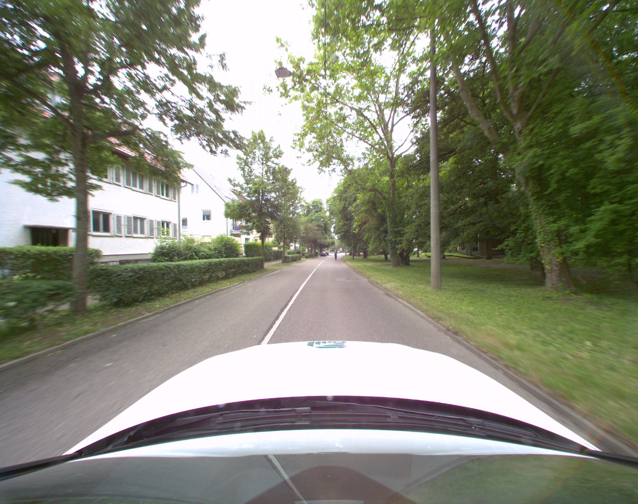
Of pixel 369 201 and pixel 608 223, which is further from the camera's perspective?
pixel 369 201

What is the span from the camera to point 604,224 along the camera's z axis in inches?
242

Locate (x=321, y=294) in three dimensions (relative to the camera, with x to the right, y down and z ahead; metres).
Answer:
(-0.08, 1.55, 8.49)

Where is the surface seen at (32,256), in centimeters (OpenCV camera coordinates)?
(-842, 17, 690)

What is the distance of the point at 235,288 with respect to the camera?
10.8 metres

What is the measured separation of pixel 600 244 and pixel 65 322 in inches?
496

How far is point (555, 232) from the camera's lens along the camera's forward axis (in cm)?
702

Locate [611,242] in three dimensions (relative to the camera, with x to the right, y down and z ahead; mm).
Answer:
(7126, -191, 5909)

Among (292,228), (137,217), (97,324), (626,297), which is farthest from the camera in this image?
(292,228)

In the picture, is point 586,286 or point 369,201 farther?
point 369,201

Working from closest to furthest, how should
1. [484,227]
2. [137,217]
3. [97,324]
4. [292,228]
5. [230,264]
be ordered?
[97,324] → [484,227] → [230,264] → [137,217] → [292,228]

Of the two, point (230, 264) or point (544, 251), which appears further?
point (230, 264)

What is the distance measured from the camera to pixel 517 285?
920 centimetres

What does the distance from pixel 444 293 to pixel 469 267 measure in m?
12.0

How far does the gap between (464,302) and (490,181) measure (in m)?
5.23

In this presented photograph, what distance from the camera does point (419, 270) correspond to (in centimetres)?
1616

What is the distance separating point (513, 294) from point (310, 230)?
161 ft

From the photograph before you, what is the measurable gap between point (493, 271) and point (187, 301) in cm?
1619

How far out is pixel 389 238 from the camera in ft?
60.7

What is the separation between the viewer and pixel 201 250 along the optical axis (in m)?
15.5

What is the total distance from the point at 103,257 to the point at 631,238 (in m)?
16.1

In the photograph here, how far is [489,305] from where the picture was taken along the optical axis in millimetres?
5867

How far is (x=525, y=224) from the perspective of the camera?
7.77 metres
